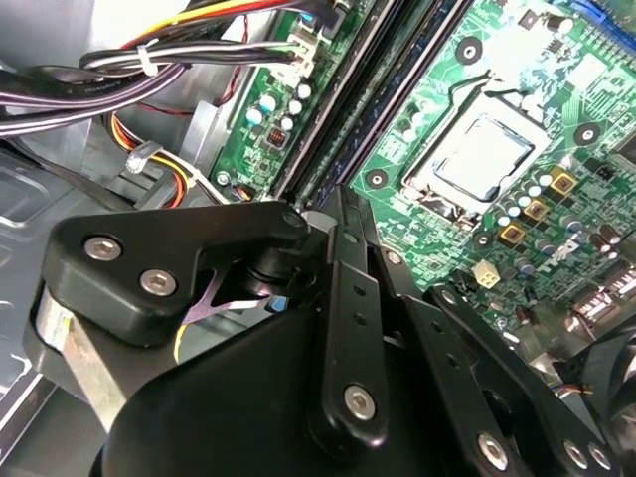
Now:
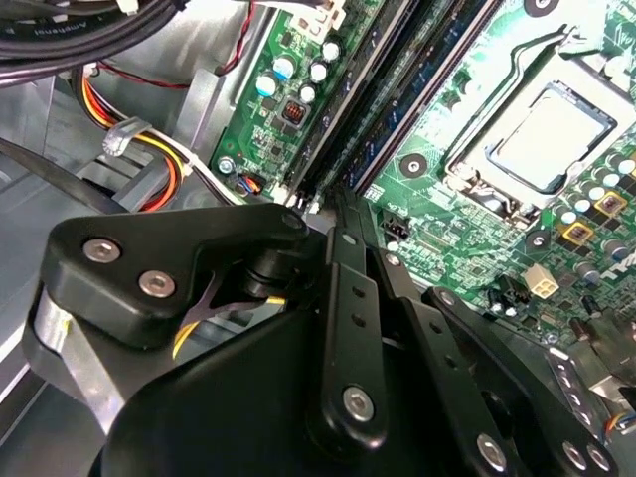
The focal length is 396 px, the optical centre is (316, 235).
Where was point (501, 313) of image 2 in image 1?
hidden
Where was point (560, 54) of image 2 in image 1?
[486, 93]
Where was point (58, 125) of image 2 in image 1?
[88, 148]
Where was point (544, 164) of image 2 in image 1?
[479, 176]
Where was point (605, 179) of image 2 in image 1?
[530, 190]
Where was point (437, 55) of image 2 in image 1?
[386, 94]
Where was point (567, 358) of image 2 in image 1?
[518, 341]
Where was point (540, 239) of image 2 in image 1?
[484, 239]
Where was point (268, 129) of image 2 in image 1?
[257, 149]
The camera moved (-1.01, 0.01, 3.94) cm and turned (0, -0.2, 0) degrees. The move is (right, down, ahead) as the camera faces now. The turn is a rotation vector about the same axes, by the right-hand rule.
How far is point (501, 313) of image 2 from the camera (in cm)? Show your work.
In image 1: hidden, so can't triangulate
Estimated depth ≈ 21.8 cm
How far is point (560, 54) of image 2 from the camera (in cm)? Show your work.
In image 1: (486, 93)
Lens distortion: small
With the camera's turn undone = (486, 93) rotated by (0, 0.2, 0) degrees = (488, 93)
Shift in x = 488 − 560 = -72 px
Pixels from centre = 488 − 316 = 172 px
Depth = (focal length × move right − pixels from centre × move ahead) ÷ shift = (396 × (-1.01) − 172 × 3.94) ÷ (-72) = (-399.96 − 677.68) ÷ (-72) = -1077.64 ÷ (-72) = 15.0 cm
